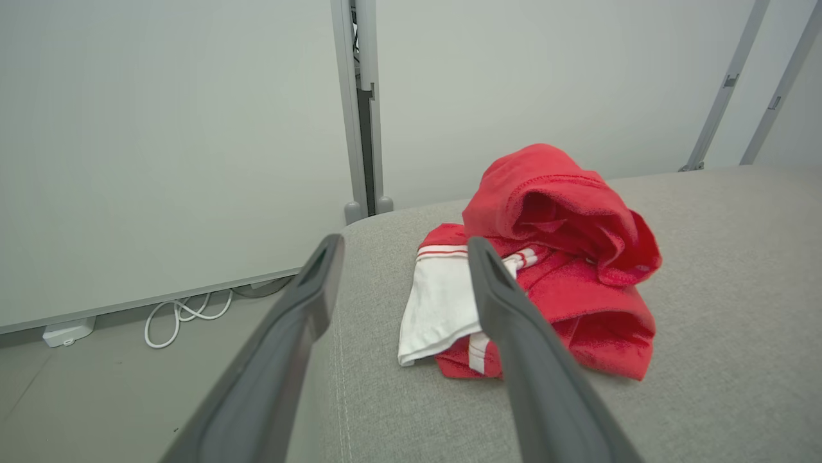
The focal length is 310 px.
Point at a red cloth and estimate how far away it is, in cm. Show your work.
Position in the image: (543, 204)
Edge pixels: (480, 184), (653, 318)
Span in the image = sqrt((653 - 480)^2 + (318 - 184)^2) = 219 px
Actual span: about 15.8 cm
Depth = focal length * actual span / span in the image = 310 * 15.8 / 219 = 22.4 cm
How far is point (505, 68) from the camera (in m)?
0.681
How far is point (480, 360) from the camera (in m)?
0.215
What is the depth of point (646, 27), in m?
0.717
